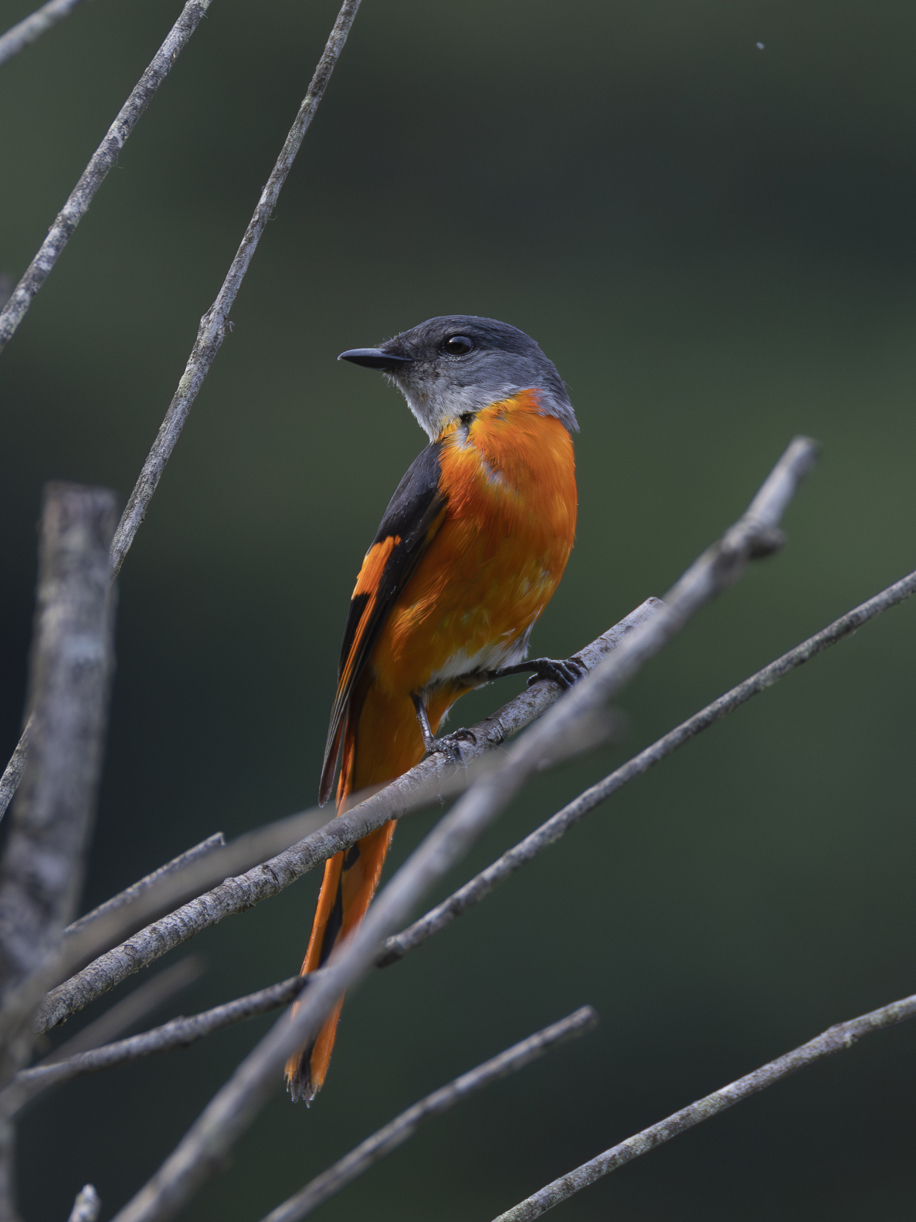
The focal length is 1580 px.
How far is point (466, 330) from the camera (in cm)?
38.1
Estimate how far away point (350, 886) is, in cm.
32.6
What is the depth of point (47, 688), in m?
0.157
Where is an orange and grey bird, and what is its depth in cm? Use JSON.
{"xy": [446, 583], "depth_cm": 32.8}
